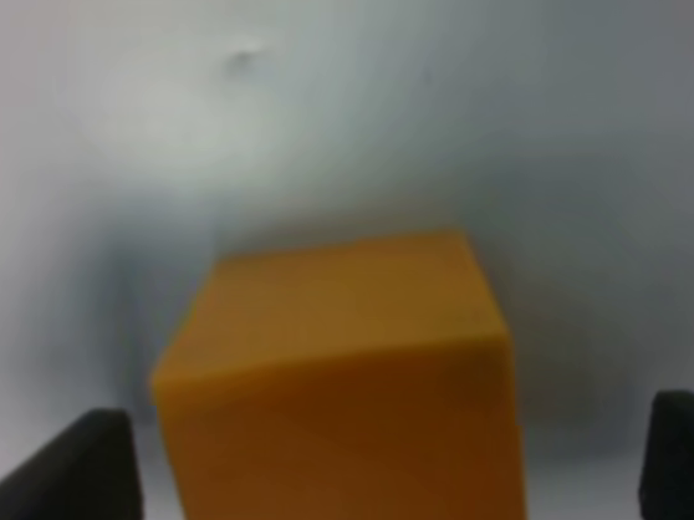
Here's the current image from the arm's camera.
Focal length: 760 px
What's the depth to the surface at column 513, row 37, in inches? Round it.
4 inches.
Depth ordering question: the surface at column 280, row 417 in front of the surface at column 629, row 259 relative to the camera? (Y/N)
Y.
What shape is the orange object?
It is a block shaped like a cube.
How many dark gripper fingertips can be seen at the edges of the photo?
Two
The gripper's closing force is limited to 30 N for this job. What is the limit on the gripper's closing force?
30 N
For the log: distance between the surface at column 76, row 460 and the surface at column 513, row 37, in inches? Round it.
3 inches.
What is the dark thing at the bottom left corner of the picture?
It looks like the tip of one of the gripper's fingers.
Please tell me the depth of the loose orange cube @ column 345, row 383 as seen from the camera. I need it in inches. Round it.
3 inches.
